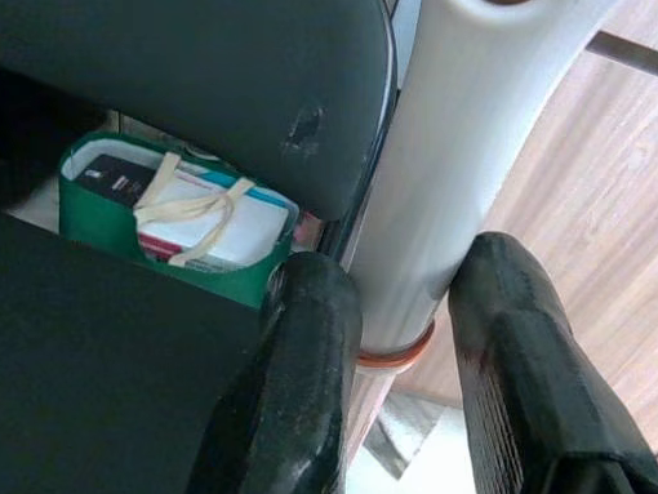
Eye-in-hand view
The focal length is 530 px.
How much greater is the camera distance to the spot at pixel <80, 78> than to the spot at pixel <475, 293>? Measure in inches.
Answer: 11.6
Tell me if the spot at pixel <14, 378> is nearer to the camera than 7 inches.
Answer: No.
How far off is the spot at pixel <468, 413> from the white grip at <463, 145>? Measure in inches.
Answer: 1.6
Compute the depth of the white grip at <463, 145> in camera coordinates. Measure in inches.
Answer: 3.0
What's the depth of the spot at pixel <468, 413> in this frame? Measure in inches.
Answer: 3.2
